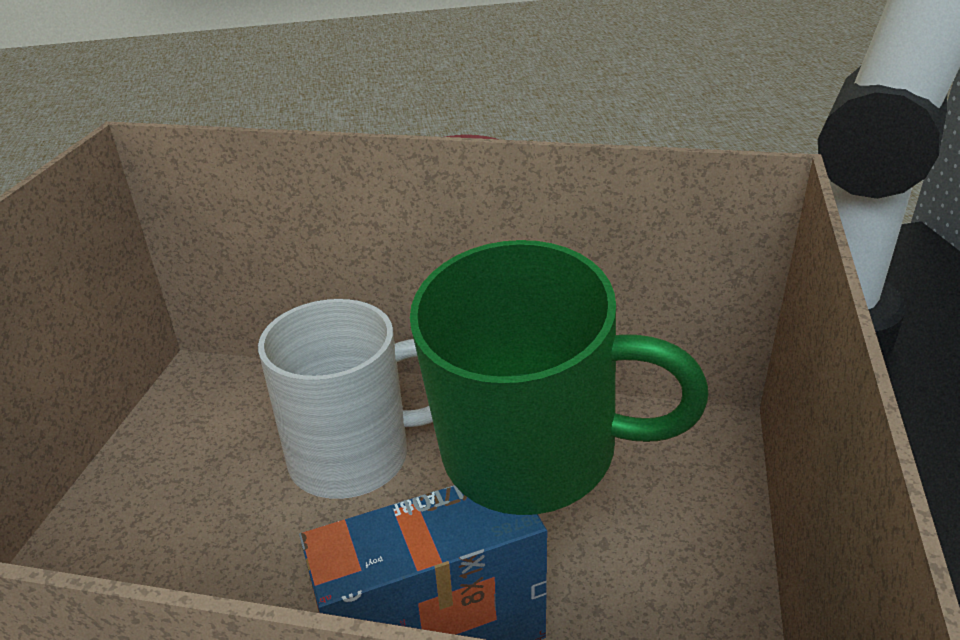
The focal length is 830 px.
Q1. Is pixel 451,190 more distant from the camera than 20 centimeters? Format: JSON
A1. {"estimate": true}

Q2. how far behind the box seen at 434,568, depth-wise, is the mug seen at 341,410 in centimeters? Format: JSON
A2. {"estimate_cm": 9.7}

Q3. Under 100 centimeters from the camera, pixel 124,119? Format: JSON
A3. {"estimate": false}

